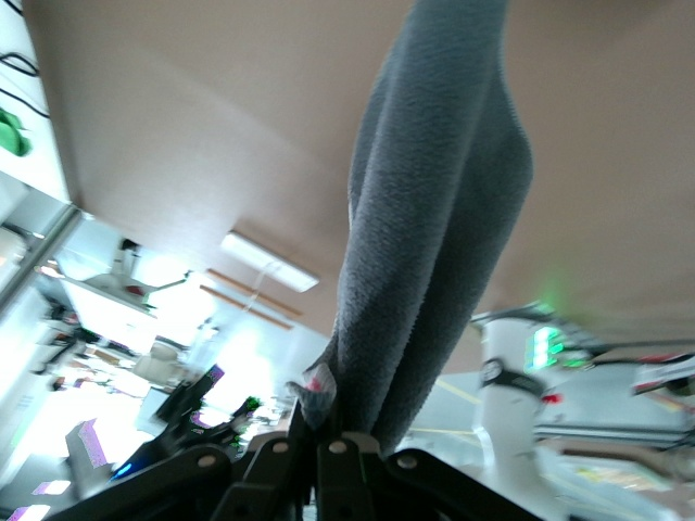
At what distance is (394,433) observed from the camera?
0.530 feet

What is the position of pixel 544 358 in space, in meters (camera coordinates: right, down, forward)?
(0.387, 0.192, 0.833)

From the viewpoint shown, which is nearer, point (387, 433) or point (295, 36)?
point (387, 433)

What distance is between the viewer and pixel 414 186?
137mm

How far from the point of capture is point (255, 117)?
605mm

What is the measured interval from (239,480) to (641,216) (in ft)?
1.930

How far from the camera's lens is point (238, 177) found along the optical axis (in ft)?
2.456

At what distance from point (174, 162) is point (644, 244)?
774 mm

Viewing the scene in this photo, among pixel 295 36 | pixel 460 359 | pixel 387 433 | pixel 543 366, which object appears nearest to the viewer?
pixel 387 433

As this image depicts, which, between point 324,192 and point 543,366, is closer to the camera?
point 324,192

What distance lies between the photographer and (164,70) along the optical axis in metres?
0.580

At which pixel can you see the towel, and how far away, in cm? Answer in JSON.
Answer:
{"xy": [436, 240], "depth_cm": 14.1}

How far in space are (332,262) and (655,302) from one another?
583 mm

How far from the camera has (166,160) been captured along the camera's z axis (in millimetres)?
778

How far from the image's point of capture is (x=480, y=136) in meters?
0.155

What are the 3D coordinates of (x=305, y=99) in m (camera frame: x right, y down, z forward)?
(-0.058, -0.211, 0.543)

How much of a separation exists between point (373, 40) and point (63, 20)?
1.432 feet

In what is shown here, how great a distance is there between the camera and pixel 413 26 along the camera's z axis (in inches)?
5.49
